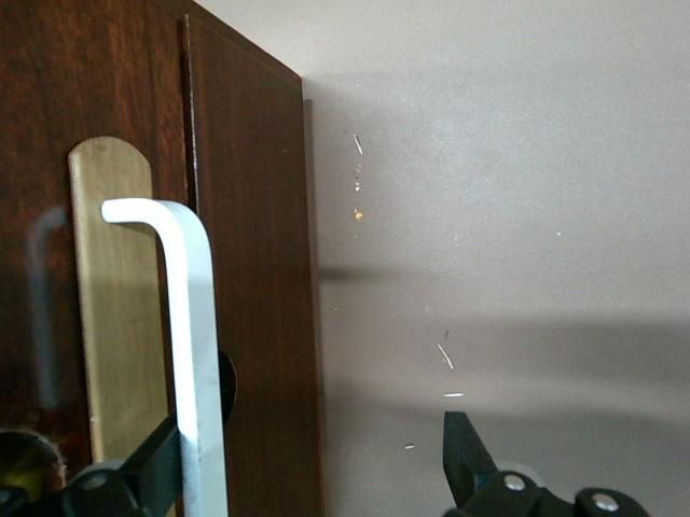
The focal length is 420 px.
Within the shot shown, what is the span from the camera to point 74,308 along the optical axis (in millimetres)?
129

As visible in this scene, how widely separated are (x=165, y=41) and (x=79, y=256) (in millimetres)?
94

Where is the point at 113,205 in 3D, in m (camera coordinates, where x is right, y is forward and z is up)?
(-0.076, 0.134, 0.019)

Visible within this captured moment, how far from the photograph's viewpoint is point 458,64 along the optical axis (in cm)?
23.7

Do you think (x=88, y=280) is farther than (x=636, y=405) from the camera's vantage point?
No

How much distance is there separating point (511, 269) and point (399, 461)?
143 millimetres

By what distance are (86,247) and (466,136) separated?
0.646 ft

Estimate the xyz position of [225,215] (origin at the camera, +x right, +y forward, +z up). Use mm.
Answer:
(-56, 193, 22)

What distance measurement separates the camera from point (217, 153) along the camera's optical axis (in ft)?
0.617

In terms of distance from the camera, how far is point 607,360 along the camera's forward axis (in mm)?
221

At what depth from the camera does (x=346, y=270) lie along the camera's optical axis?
273mm

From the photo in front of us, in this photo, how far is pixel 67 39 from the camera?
12.9 cm

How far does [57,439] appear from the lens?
0.403 ft

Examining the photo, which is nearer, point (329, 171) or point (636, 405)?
point (636, 405)

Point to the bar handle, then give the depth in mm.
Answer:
[195,357], 130 mm

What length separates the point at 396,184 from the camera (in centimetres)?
25.6

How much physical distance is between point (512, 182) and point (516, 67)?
62mm

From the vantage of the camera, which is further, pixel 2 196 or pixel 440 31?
pixel 440 31
